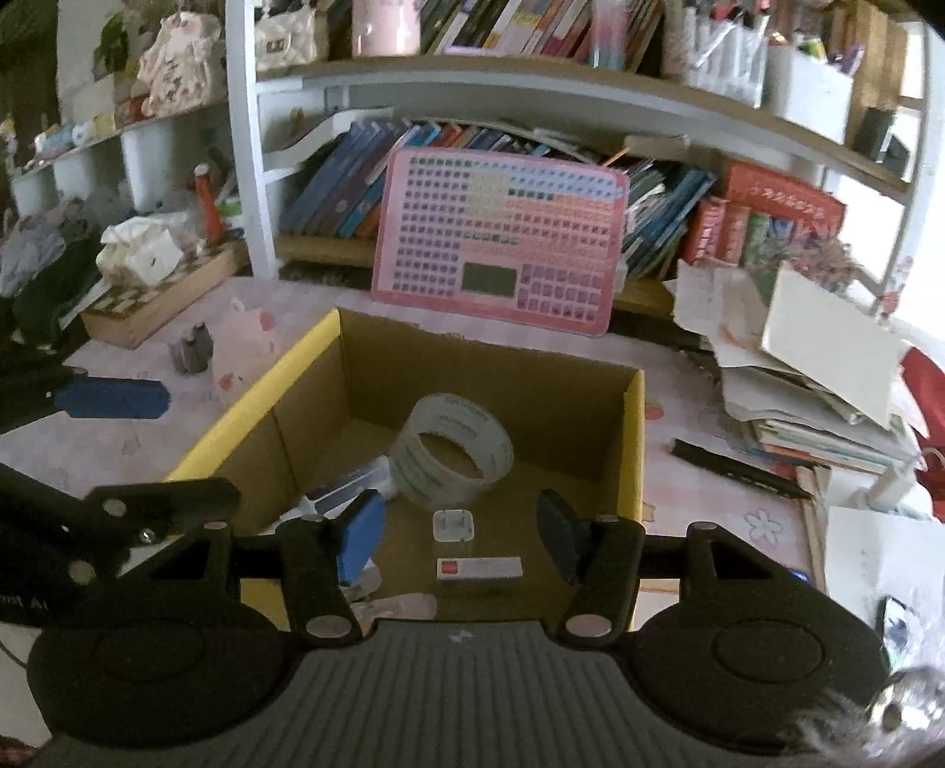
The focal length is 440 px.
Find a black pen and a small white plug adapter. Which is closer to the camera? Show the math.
Black pen: at (737, 470), depth ≈ 34.4 cm
Small white plug adapter: at (454, 524), depth ≈ 28.3 cm
Depths: 28.3 < 34.4
Closer to the camera: small white plug adapter
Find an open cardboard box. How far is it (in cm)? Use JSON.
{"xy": [634, 449], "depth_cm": 22.8}
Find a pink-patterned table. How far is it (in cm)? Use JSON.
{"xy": [709, 502], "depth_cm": 33.1}
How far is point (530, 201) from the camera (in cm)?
50.2
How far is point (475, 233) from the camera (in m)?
0.527
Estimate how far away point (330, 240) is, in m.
0.653
